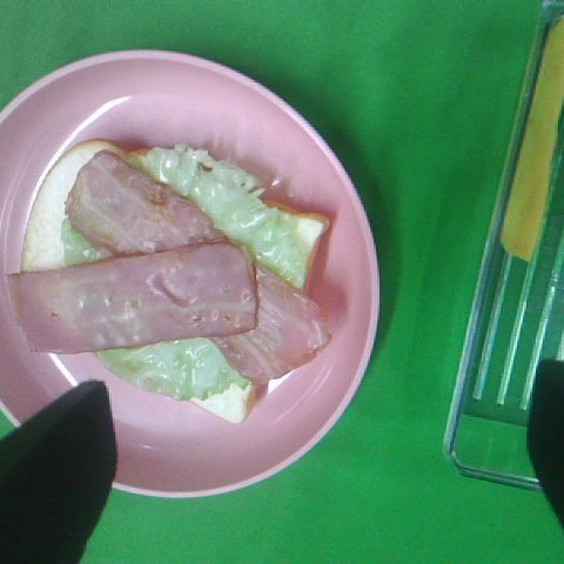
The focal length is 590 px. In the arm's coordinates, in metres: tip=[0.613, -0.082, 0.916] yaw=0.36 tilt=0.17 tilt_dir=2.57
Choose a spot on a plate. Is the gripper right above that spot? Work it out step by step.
Plate: pixel (136, 99)
Spot straight below the gripper: (347, 264)
Offset right in the picture ≈ -0.103 m
Offset up in the picture ≈ 0.074 m
Picture right, in the arm's axes = (cos(yaw), sin(yaw)) = (cos(0.36), sin(0.36)) = (0.936, 0.352)
Picture up, in the arm's axes = (-sin(yaw), cos(yaw)) = (-0.352, 0.936)
Move = offset right × picture right + offset up × picture up = -0.103 × (0.936, 0.352) + 0.074 × (-0.352, 0.936) = (-0.122, 0.033) m
Goal = tip + move = (0.613, -0.082) + (-0.122, 0.033) = (0.491, -0.049) m
Distance to move = √((-0.122)² + 0.033²) = 0.126 m
Lined up (within 0.02 m)? 0.126 ≥ 0.02, so no
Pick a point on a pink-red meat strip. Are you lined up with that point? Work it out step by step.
Pink-red meat strip: pixel (194, 290)
Spot straight below the gripper: (347, 264)
Offset right in the picture ≈ -0.068 m
Offset up in the picture ≈ -0.011 m
Picture right, in the arm's axes = (cos(yaw), sin(yaw)) = (cos(0.36), sin(0.36)) = (0.936, 0.352)
Picture up, in the arm's axes = (-sin(yaw), cos(yaw)) = (-0.352, 0.936)
Move = offset right × picture right + offset up × picture up = -0.068 × (0.936, 0.352) + (-0.011) × (-0.352, 0.936) = (-0.060, -0.034) m
Goal = tip + move = (0.613, -0.082) + (-0.060, -0.034) = (0.553, -0.116) m
Distance to move = √((-0.060)² + (-0.034)²) = 0.069 m
Lined up (within 0.02 m)? 0.069 ≥ 0.02, so no
